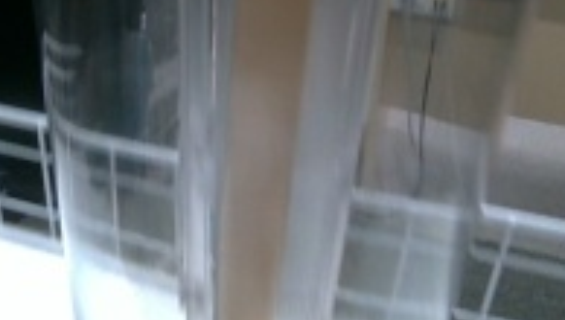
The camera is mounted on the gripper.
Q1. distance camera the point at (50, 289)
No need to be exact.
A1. 9 inches.

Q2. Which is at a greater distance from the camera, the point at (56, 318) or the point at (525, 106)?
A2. The point at (525, 106).

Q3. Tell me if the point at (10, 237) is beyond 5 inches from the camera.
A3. Yes.

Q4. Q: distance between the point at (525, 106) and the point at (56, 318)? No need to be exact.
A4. 58 inches.

